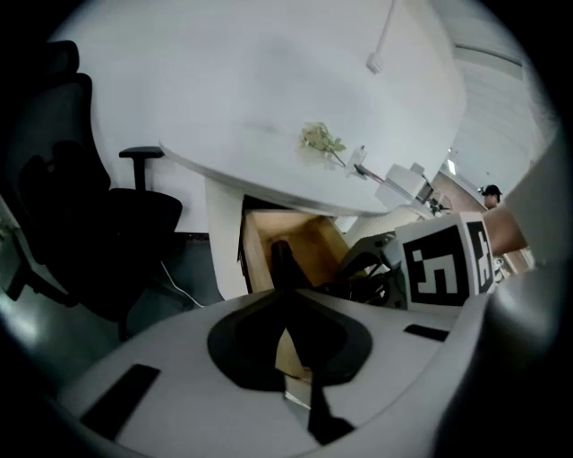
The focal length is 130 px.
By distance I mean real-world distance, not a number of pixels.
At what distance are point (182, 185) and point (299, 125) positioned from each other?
66.3cm

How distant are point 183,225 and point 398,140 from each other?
5.450 ft

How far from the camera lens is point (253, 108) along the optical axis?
1.535ft

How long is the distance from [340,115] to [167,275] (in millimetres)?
1536

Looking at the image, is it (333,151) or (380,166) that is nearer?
(333,151)

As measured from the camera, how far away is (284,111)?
50.8 cm

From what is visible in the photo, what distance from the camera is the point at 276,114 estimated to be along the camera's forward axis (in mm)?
508

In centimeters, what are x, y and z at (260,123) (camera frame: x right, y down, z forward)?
(-11.1, -46.5, 51.8)

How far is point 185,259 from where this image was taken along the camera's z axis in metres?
0.911

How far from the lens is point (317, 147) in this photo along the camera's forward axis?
1.594 ft

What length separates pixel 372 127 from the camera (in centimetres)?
64.8

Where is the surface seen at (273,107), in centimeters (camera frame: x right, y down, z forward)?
(-5.3, -53.2, 48.6)

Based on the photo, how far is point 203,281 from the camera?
88.6 centimetres

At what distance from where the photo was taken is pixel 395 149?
776mm

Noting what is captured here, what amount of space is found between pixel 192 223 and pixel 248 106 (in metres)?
0.730
